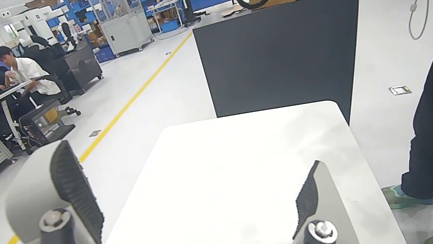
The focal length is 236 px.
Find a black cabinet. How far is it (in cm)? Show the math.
Position in the image: (280, 51)
Edge pixels: (197, 47), (355, 54)
Span in pixels = √((355 - 197)² + (54 - 47)²) = 158 px
Actual span ≈ 75.0 cm
Depth = focal length × actual span / span in pixels = 236 × 75.0 / 158 = 112.0 cm
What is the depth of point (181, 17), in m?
5.877
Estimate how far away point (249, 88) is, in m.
1.288
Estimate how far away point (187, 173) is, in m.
0.666
